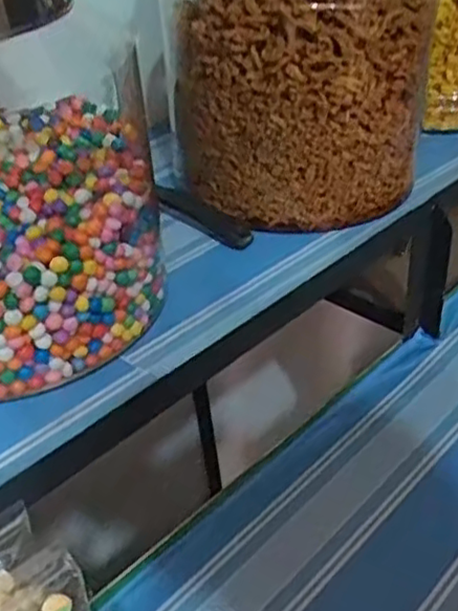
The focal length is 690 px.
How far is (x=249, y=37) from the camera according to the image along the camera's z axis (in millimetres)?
585

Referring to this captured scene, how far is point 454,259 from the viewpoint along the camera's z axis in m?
1.170

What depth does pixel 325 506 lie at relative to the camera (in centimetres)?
63.7

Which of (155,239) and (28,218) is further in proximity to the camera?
(155,239)

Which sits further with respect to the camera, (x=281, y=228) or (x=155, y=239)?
(x=281, y=228)

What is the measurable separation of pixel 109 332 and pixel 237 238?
0.185 meters

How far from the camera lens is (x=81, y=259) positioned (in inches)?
18.79

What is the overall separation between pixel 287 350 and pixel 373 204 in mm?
790

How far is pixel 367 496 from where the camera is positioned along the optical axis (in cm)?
66.0

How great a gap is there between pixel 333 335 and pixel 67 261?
102.4cm

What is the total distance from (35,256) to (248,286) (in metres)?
0.213

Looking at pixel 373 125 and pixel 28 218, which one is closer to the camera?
pixel 28 218

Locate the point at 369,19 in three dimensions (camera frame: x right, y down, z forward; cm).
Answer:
(12.1, -24.6, 59.5)

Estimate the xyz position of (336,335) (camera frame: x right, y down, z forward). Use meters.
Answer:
(0.225, 0.063, 1.440)

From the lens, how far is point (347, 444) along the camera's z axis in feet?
2.219

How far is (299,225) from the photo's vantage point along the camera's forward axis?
0.674 meters

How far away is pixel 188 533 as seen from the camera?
57.8cm

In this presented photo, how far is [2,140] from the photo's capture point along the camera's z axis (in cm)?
59.7

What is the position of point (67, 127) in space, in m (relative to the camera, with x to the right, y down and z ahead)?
(-0.136, -0.151, 0.594)

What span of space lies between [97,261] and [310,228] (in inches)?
10.17

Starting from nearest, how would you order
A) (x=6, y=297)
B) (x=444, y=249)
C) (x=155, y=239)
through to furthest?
1. (x=6, y=297)
2. (x=155, y=239)
3. (x=444, y=249)

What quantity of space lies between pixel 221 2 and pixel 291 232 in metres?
0.215

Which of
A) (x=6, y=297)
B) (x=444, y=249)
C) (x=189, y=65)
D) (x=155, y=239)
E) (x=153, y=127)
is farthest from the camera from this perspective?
(x=153, y=127)
